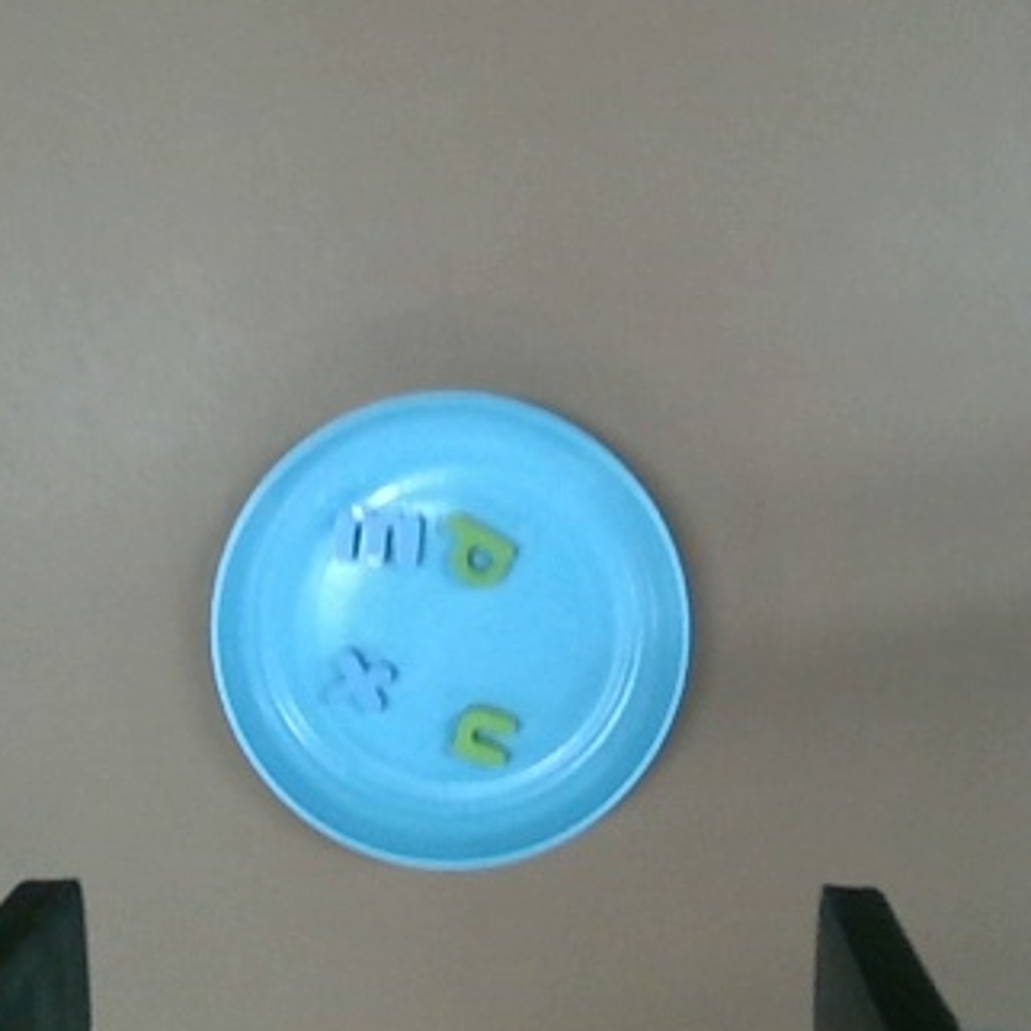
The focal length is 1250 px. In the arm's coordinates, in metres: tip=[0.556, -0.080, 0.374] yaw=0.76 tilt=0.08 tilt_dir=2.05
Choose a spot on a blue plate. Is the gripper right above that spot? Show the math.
Blue plate: pixel (449, 593)
Spot straight below the gripper: (488, 623)
Offset right in the image ≈ -0.016 m
Offset up in the image ≈ 0.012 m
Image right, in the arm's axes = (cos(yaw), sin(yaw)) = (cos(0.76), sin(0.76)) = (0.725, 0.689)
Image up, in the arm's axes = (-sin(yaw), cos(yaw)) = (-0.689, 0.725)
Move = offset right × image right + offset up × image up = -0.016 × (0.725, 0.689) + 0.012 × (-0.689, 0.725) = (-0.020, -0.002) m
New position = tip + move = (0.556, -0.080) + (-0.020, -0.002) = (0.536, -0.082) m
Length of the move = √((-0.020)² + (-0.002)²) = 0.02010 m
Lined up (within 0.02 m)? 0.02010 ≥ 0.02, so no
